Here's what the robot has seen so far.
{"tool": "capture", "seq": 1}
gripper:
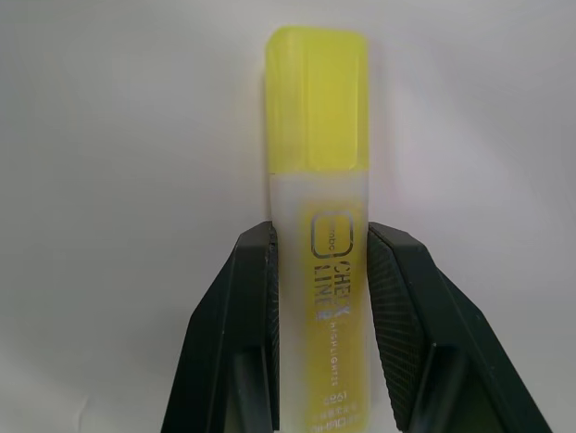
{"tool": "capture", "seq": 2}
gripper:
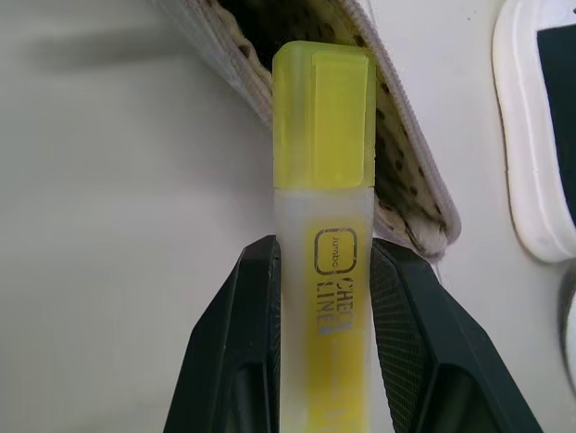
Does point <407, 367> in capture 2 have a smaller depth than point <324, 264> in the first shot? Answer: Yes.
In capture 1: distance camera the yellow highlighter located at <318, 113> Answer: 83 millimeters.
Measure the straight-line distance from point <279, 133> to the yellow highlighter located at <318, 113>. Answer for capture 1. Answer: 10 millimeters.
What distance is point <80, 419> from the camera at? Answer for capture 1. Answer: 95 millimeters.
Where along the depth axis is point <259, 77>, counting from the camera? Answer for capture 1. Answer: 95 millimeters.
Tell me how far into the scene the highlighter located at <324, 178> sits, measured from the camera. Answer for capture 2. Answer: 88 millimeters.
